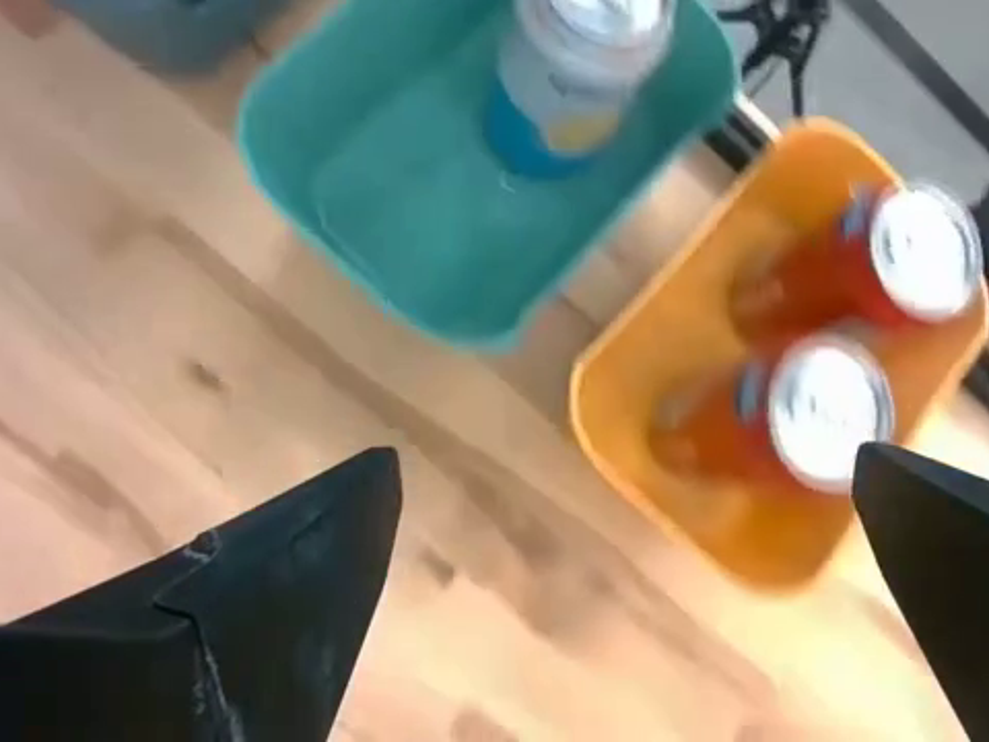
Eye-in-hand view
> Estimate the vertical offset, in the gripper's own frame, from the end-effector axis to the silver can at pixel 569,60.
76 millimetres up
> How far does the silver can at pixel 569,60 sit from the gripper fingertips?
202 millimetres
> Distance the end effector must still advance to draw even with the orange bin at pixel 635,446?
226 millimetres
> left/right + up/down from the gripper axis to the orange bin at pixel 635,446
18 millimetres right, 110 millimetres down
